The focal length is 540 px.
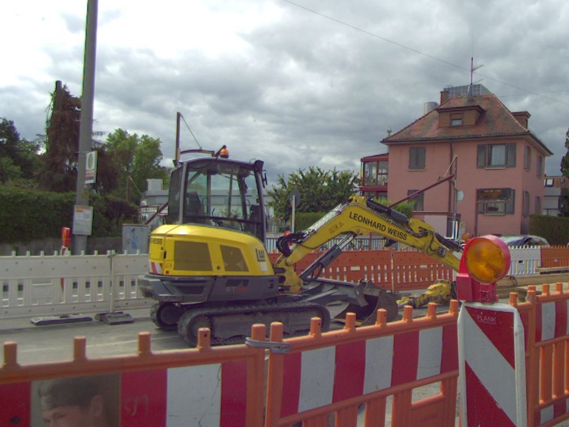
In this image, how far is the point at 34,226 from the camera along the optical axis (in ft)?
52.6

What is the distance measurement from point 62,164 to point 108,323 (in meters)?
11.4

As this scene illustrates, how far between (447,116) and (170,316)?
33195mm

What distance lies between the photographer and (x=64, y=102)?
1937 cm

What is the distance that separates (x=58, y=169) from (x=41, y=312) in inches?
449

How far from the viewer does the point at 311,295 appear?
833cm

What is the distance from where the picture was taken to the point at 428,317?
8439 mm

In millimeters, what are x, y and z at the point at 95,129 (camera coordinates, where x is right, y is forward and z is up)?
(-6822, 19619, 2877)

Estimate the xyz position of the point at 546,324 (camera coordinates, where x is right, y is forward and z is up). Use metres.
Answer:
(1.82, 3.73, -0.75)

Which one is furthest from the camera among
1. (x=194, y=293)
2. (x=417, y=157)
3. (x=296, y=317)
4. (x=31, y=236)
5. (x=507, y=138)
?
(x=417, y=157)

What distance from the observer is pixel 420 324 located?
27.2 ft

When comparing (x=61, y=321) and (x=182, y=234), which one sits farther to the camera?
(x=61, y=321)

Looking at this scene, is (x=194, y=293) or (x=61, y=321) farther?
(x=61, y=321)

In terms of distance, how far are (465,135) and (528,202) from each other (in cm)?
654

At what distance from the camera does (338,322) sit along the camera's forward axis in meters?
8.44

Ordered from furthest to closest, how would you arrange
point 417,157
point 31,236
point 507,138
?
1. point 417,157
2. point 507,138
3. point 31,236

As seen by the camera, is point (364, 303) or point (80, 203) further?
point (80, 203)

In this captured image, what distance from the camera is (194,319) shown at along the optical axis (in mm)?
6875

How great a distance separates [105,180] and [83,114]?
3.90 m

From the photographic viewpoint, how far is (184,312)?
6856mm

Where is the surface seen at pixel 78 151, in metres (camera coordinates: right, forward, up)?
(-6.20, 16.37, 1.78)

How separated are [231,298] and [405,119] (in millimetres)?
34538

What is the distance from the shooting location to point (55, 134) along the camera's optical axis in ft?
61.9
